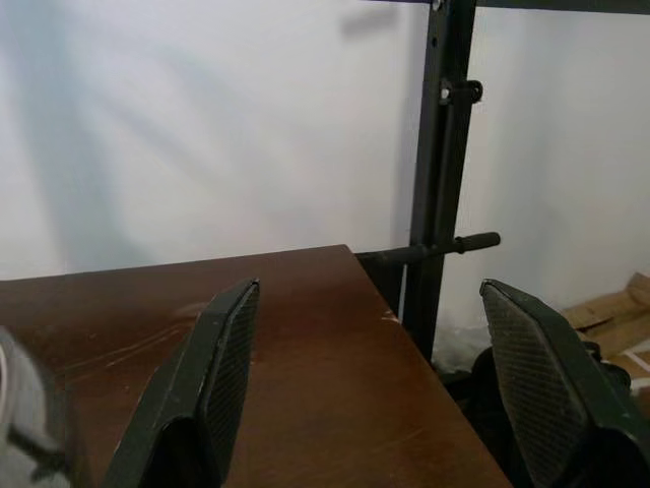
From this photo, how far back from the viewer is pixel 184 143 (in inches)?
28.87

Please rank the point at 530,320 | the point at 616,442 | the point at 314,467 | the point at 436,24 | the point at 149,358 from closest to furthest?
the point at 616,442 → the point at 530,320 → the point at 314,467 → the point at 149,358 → the point at 436,24

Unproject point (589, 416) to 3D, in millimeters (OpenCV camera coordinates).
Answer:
(43, 29, 67)

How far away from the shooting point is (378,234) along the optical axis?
0.90 metres

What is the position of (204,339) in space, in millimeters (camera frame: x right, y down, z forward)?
(-24, 20, 81)

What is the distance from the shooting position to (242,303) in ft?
0.31

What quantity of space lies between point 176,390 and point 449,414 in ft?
0.82

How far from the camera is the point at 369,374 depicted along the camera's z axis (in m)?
0.31

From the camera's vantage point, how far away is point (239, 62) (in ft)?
2.29

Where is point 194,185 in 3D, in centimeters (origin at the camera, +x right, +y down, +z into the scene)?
(-24.2, -9.8, 76.6)

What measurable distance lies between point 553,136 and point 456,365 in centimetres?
55.8

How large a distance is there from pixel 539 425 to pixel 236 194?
751 mm

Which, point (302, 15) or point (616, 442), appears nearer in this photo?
point (616, 442)

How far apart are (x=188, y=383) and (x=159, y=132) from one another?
727mm

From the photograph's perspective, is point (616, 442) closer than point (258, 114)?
Yes

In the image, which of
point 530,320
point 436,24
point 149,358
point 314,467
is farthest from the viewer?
point 436,24

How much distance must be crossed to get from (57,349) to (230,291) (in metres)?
0.31

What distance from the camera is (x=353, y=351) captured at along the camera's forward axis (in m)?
0.33

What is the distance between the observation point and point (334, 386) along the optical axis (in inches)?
11.61

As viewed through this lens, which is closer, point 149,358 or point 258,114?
point 149,358

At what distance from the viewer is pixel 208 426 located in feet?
0.23

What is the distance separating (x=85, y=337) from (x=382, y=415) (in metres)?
0.26

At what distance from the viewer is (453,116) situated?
606 millimetres
